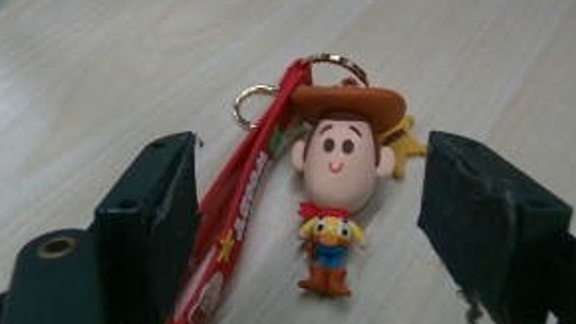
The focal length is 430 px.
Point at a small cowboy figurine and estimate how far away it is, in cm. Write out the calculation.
Location: (342, 160)
Edges: (342, 295), (349, 81)
Apparent size = sqrt((349 - 342)**2 + (295 - 81)**2) = 214 px
True size ~ 6.7 cm
Distance from the camera = focal length * true size / apparent size = 430 * 6.7 / 214 = 13.5 cm
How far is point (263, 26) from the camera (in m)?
0.215
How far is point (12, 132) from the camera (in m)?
0.176
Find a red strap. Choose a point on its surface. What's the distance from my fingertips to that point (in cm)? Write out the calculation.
Where the fingertips would meet: pixel (312, 160), depth ~ 11.4 cm
Red strap: pixel (231, 195), depth ~ 14.9 cm
Ahead = object depth - fingertip depth = 14.9 - 11.4 = 3.5 cm
Right of the fingertips ~ -2.5 cm
Down from the fingertips ~ 1.5 cm
Total distance = sqrt(ahead**2 + right**2 + down**2) = sqrt(3.5**2 + (-2.5)**2 + 1.5**2) = 4.6 cm
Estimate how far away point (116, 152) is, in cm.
17.0
